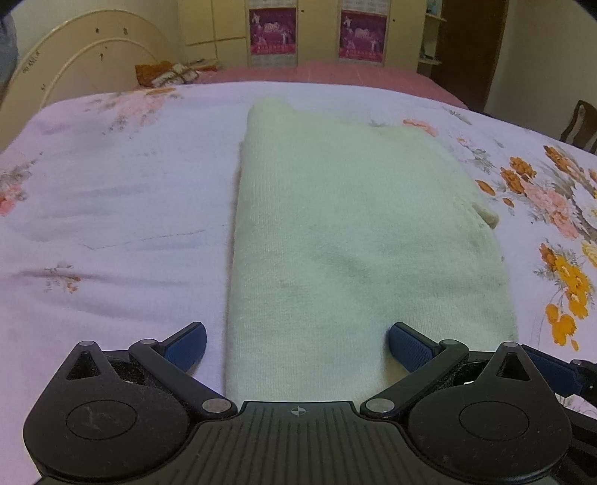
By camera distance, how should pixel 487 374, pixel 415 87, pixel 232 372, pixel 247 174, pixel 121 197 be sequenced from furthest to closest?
pixel 415 87
pixel 121 197
pixel 247 174
pixel 232 372
pixel 487 374

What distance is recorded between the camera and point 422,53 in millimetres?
2128

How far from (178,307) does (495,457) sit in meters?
0.17

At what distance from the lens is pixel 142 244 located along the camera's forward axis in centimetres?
19.3

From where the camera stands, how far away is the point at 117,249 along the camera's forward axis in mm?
188

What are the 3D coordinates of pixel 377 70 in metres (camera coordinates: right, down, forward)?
(0.508, -1.292, 1.549)

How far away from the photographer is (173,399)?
0.06m

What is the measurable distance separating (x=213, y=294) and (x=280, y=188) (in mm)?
78

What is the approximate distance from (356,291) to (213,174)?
0.584 ft

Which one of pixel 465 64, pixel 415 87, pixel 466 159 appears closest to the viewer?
pixel 466 159

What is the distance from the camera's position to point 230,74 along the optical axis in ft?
5.21

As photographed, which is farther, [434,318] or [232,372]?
[434,318]

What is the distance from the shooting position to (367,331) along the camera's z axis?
14.2 centimetres

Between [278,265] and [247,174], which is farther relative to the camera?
[247,174]

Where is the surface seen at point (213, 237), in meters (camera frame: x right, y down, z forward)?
(-0.065, -0.017, 0.199)

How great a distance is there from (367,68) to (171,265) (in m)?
2.02

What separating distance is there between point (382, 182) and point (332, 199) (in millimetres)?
46

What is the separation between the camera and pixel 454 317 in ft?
0.49

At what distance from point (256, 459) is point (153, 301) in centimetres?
14.8

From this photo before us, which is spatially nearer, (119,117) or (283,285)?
(283,285)

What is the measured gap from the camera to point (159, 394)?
60 mm

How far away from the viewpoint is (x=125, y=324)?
151 mm

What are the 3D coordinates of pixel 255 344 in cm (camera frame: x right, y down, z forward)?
(-2.3, 4.0, 12.9)
